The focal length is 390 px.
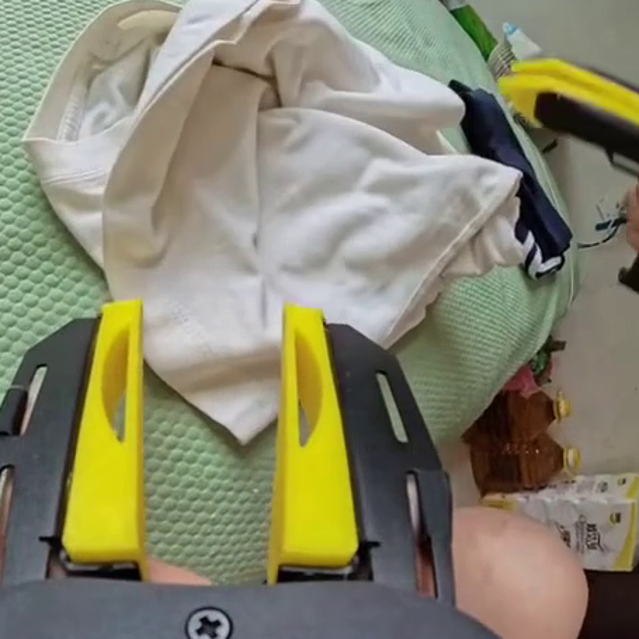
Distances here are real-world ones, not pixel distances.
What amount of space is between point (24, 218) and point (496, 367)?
50.6 centimetres

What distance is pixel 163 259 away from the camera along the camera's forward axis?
21.1 cm

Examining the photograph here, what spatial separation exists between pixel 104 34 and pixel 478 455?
160.2cm

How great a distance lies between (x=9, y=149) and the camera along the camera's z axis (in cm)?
16.2

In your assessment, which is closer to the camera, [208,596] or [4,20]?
[208,596]

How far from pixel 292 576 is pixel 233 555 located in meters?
0.174

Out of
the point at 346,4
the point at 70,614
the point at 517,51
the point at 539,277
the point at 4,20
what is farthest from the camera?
the point at 517,51

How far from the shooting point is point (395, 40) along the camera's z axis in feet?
1.722

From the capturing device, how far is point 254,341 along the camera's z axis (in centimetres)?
22.5

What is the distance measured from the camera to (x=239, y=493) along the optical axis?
0.697 ft

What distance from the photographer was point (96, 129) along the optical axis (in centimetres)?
19.4

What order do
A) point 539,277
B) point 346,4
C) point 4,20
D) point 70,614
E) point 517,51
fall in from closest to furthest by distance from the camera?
point 70,614 < point 4,20 < point 346,4 < point 539,277 < point 517,51

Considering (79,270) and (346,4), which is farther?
(346,4)

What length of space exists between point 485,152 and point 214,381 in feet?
1.771

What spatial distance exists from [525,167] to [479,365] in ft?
1.290

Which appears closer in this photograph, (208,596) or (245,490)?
(208,596)

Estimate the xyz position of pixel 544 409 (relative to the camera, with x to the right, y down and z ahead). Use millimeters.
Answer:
(779, 291, 1242)

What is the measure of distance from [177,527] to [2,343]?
135 millimetres

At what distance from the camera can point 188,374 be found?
199mm

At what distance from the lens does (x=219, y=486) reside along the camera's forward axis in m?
0.205

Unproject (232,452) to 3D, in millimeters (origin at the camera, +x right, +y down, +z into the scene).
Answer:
(-48, 77, 214)

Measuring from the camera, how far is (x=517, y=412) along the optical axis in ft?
4.201

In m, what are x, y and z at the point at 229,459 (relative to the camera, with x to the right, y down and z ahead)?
(-0.049, 0.081, 0.212)
